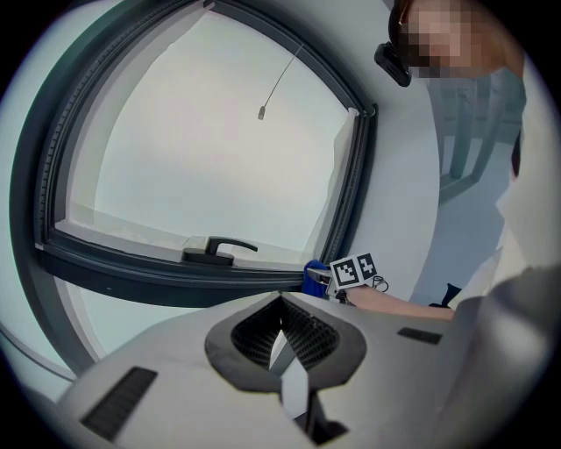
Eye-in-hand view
Comparing the surface at 237,268 and the surface at 300,313, the smaller distance from the camera belongs to the surface at 300,313.
A string stretched from the surface at 237,268 to the surface at 297,236 would measure nine inches.
In this photo, of the surface at 184,149 and the surface at 260,128, the one closer to the camera is the surface at 184,149.
The photo places the surface at 297,236 at a depth of seventeen inches.
The distance from the camera to the surface at 188,217 is ten inches.
